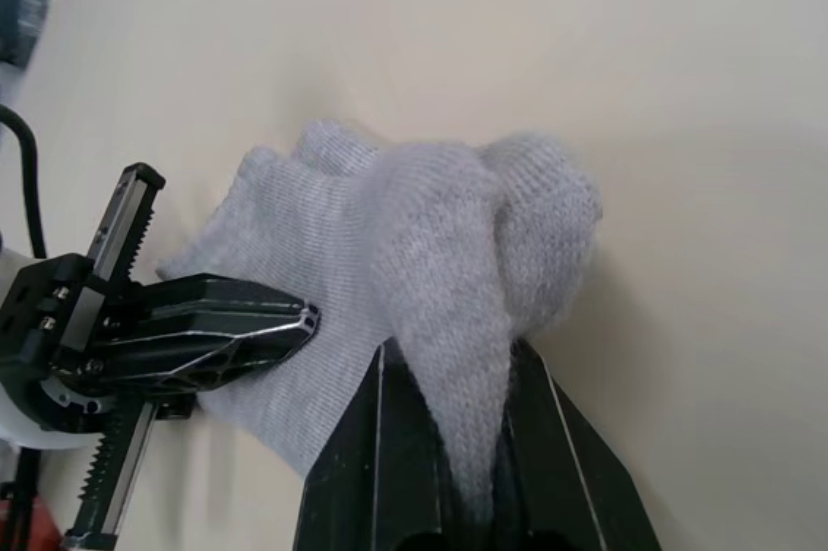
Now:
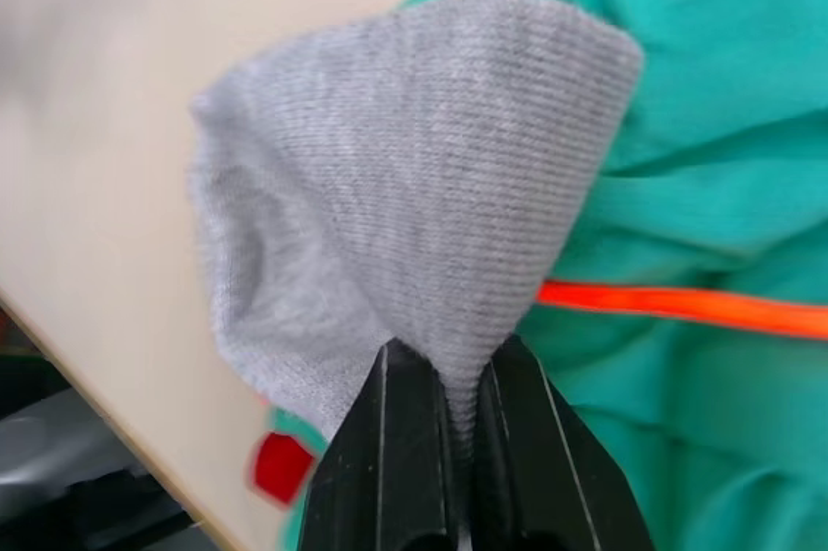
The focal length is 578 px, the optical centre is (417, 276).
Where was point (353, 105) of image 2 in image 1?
moved
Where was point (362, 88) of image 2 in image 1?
moved
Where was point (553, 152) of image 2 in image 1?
moved
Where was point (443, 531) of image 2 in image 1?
on the gripper
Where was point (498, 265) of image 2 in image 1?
moved
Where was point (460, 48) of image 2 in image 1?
moved
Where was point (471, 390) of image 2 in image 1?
moved
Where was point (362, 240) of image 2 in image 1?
moved
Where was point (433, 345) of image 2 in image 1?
moved
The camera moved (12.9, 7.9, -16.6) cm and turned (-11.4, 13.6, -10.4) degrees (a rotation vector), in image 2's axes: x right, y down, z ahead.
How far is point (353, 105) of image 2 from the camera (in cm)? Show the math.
Match in image 1: it moved, so can't triangulate
Depth ~ 7.8 cm
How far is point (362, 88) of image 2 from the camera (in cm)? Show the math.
Match in image 1: it moved, so can't triangulate
Depth ~ 7.7 cm
